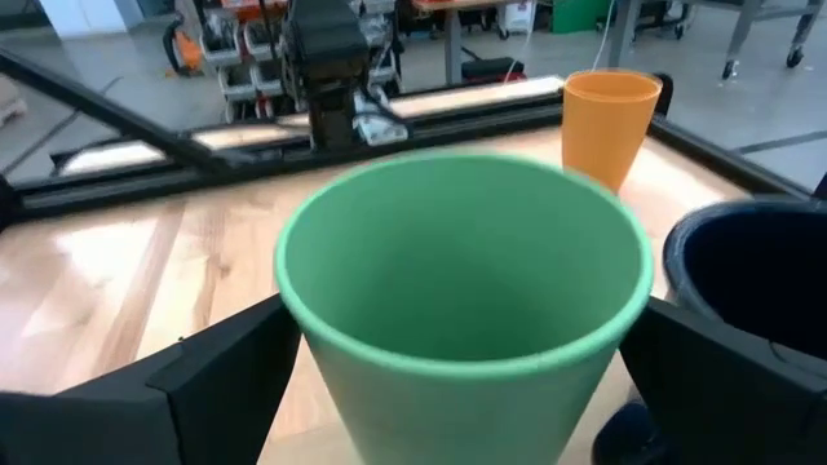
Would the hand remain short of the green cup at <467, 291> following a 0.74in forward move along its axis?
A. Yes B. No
A
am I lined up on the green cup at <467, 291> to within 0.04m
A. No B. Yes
B
